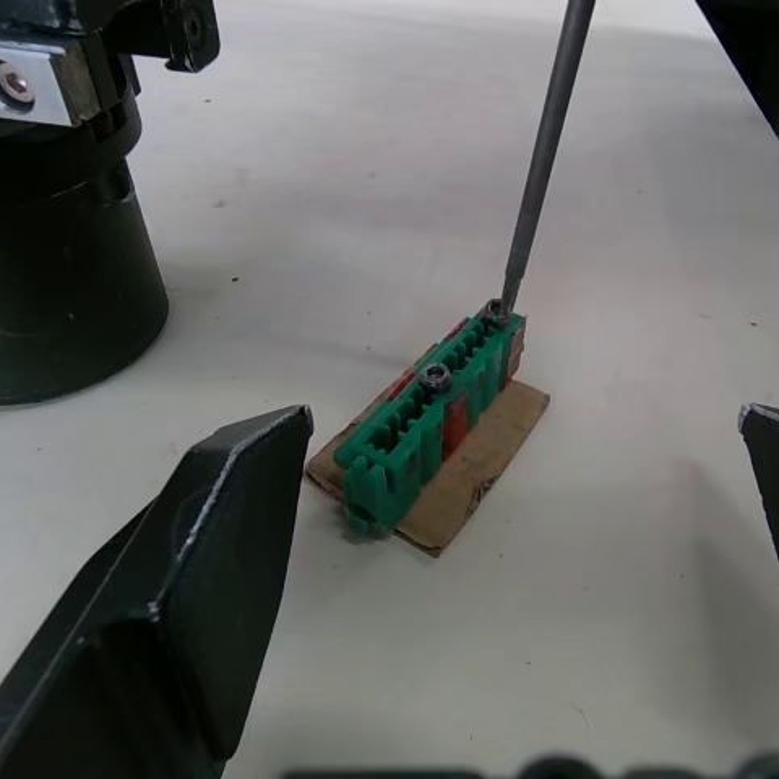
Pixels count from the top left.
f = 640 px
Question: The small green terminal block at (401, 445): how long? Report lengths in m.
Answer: 0.044 m

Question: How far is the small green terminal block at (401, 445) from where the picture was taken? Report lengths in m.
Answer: 0.099 m

